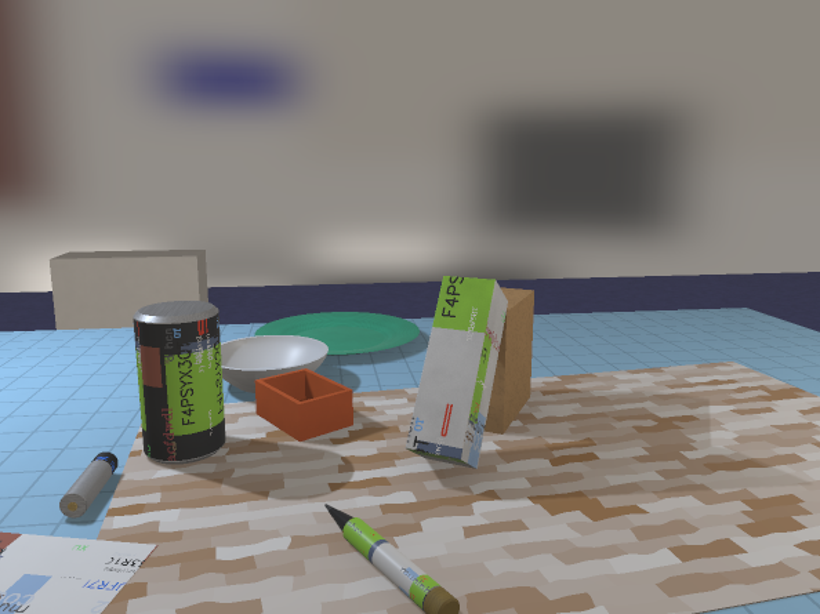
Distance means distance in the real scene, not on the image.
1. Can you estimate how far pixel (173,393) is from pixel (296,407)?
0.10 metres
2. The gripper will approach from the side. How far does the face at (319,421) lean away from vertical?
0 deg
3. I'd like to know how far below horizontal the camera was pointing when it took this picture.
13 deg
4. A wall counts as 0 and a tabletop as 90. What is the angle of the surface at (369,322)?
77 deg
